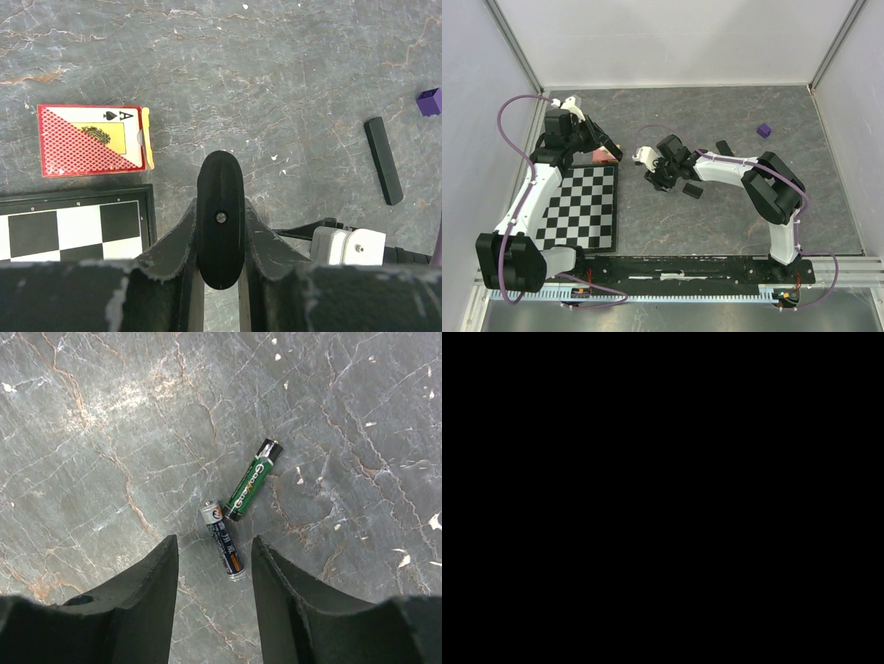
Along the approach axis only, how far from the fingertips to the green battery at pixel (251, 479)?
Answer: 0.9 inches.
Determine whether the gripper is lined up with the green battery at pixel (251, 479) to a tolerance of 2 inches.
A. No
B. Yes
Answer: B
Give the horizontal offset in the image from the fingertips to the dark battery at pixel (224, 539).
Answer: Right 0.2 inches.
